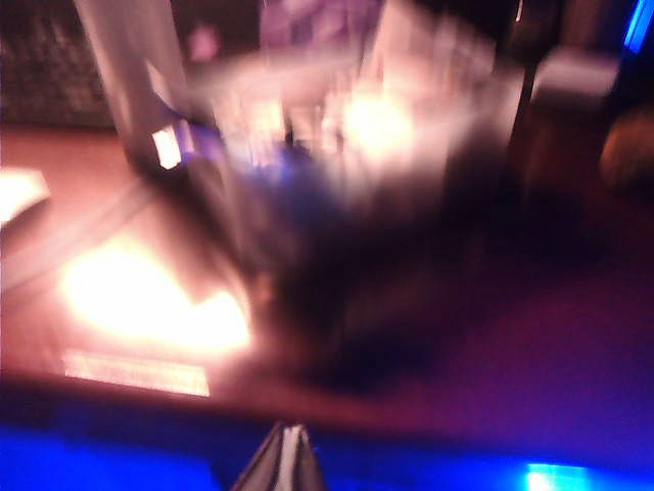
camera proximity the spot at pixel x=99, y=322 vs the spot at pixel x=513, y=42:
the spot at pixel x=99, y=322
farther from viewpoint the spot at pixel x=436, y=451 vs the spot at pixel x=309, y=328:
the spot at pixel x=309, y=328
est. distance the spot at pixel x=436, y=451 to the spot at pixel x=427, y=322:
3 in
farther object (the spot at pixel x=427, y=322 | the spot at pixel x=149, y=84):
the spot at pixel x=149, y=84
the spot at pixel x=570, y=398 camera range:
9 in
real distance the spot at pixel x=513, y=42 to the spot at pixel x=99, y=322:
23 in
